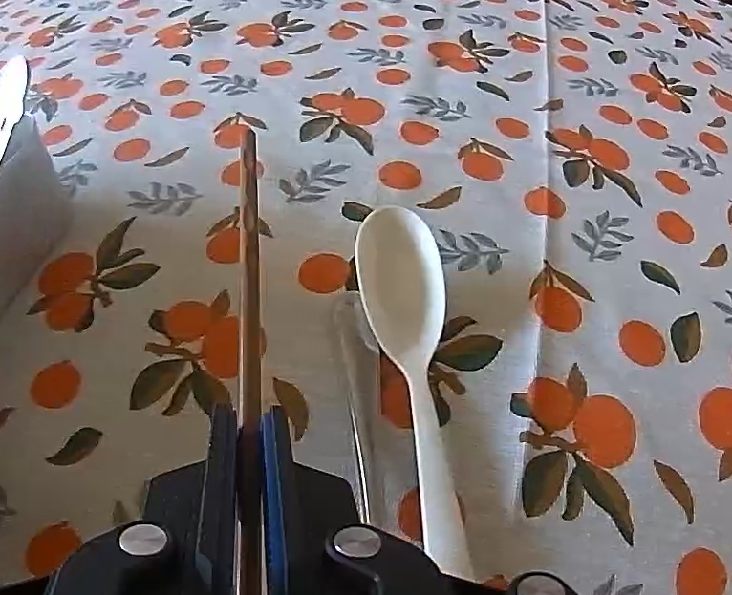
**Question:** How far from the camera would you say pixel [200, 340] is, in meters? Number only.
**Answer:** 0.212

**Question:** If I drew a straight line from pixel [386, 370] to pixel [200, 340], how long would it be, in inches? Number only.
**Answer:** 2.7

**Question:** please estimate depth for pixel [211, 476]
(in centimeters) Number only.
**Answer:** 9.3

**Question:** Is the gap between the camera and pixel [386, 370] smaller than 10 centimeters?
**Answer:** No

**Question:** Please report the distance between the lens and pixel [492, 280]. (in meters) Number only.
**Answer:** 0.233

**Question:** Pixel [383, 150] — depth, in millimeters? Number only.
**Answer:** 287

